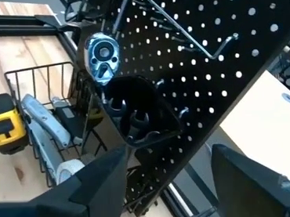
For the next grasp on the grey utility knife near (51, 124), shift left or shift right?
Left

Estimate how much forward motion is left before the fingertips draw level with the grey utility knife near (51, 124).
13.0 inches

